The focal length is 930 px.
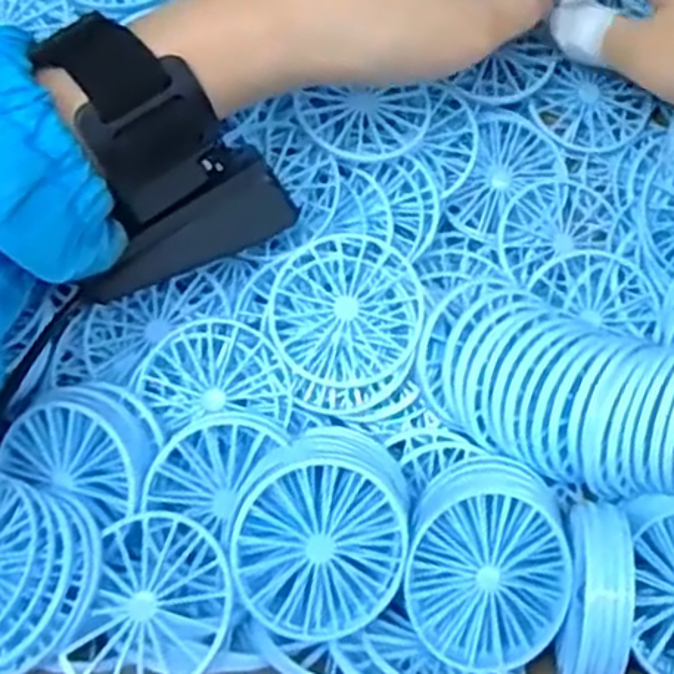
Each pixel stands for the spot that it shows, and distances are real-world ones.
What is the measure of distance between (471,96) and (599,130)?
0.054 metres

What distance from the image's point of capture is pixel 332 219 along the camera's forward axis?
0.336 m

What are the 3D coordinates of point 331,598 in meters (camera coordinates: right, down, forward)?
(0.000, 0.074, 0.295)

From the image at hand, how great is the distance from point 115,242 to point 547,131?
0.173 meters

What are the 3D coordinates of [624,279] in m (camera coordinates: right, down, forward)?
(0.105, -0.021, 0.333)

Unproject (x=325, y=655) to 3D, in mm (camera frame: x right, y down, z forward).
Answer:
(-2, 89, 293)

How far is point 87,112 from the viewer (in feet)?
0.827

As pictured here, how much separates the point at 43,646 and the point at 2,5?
218 mm

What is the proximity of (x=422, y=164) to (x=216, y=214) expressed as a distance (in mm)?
88

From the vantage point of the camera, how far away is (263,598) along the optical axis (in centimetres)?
29.1

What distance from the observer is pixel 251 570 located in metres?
0.290

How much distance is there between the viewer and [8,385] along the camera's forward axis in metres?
0.297

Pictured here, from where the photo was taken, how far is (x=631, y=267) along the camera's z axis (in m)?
0.332

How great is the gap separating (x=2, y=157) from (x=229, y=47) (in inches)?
2.71

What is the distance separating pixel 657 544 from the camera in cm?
30.5

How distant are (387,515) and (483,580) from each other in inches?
1.34

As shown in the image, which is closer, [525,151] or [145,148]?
[145,148]

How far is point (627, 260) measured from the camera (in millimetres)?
332

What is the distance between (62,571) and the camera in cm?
28.8

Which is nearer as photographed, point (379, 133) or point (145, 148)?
point (145, 148)
